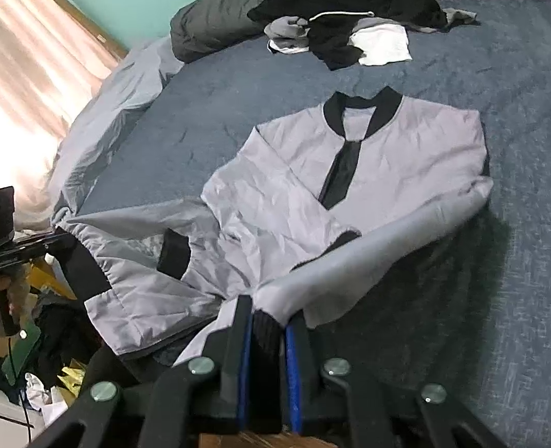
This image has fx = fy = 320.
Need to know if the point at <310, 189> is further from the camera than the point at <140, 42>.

No.

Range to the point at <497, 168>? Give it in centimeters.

41.5 centimetres.

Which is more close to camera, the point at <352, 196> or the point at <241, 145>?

The point at <352, 196>.

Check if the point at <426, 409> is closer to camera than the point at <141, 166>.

Yes.

